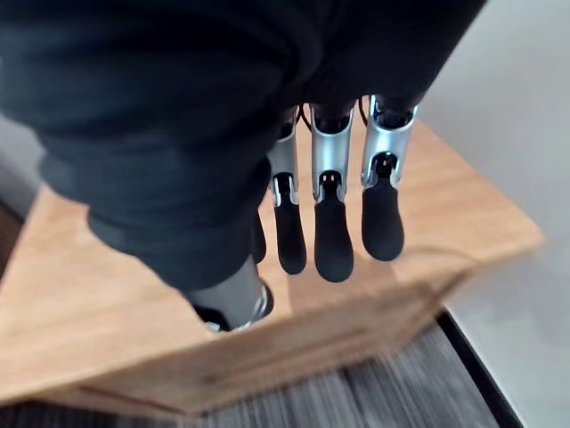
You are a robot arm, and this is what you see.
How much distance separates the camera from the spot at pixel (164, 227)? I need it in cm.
7.6 centimeters from the camera.
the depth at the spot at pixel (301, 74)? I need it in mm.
About 69 millimeters from the camera.
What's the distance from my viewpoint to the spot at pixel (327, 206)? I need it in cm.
It's 13.6 centimeters away.
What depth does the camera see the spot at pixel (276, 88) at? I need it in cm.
6.7 centimeters from the camera.
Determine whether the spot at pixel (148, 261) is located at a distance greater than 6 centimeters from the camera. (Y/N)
Y
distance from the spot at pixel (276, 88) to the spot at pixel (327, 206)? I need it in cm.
Approximately 7.7 centimeters.
